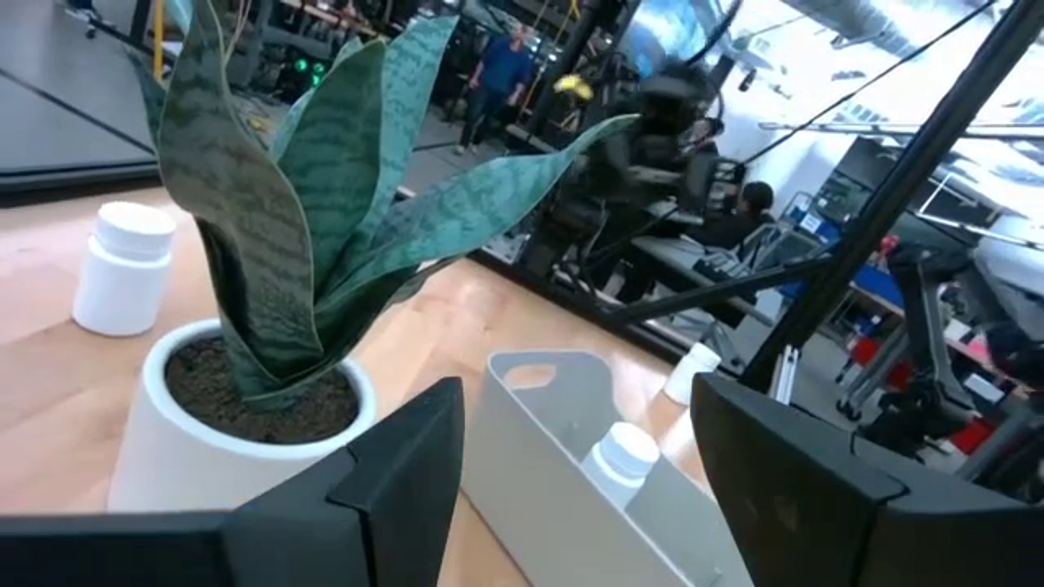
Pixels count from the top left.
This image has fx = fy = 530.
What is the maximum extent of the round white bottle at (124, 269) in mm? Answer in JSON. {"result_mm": 79}
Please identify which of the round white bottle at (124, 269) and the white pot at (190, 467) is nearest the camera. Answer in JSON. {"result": "white pot"}
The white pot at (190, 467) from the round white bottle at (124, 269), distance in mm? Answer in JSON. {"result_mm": 162}
